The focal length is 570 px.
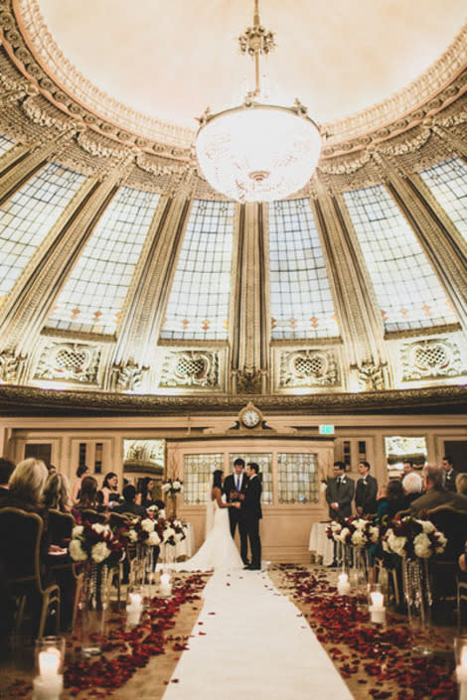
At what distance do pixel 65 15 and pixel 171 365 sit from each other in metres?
10.2

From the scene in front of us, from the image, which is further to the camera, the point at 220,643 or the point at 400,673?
the point at 220,643

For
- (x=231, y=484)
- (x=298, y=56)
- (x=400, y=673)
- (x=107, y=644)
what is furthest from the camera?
(x=298, y=56)

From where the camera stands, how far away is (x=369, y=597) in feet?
18.7

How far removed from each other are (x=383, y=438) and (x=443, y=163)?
8098mm

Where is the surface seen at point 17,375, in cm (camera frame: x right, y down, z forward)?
(-635, 76, 1678)

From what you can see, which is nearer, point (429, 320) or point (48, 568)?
point (48, 568)

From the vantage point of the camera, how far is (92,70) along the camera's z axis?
1326 centimetres

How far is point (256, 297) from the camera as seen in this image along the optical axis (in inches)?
721

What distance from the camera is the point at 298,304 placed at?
18.7 metres

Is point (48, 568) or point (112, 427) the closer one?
point (48, 568)

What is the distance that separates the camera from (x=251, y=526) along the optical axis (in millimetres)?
10219

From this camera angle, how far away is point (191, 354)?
61.6 feet

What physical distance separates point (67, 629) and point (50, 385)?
12848 mm

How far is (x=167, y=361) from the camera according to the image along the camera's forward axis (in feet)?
61.3

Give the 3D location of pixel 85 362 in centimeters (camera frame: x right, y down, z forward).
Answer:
(-466, 41, 1803)

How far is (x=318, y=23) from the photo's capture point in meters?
12.7

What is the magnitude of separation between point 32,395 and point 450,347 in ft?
40.7

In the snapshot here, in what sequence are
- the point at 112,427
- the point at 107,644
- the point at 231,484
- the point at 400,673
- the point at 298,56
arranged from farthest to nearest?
the point at 112,427 > the point at 298,56 > the point at 231,484 > the point at 107,644 > the point at 400,673

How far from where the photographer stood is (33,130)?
1398 cm

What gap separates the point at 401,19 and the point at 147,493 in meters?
11.2

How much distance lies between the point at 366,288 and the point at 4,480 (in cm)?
1423

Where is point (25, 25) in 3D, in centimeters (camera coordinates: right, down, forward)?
(-410, -640, 1125)
